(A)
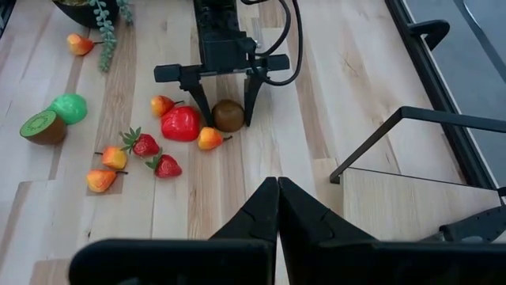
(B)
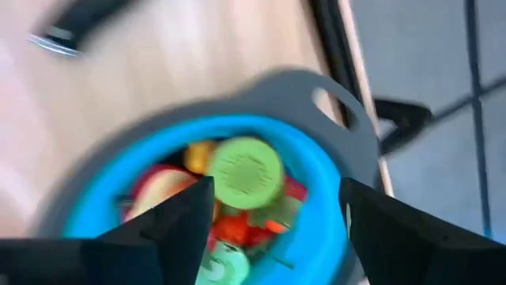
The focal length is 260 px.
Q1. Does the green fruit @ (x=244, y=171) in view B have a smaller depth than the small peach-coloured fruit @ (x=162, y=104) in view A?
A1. Yep

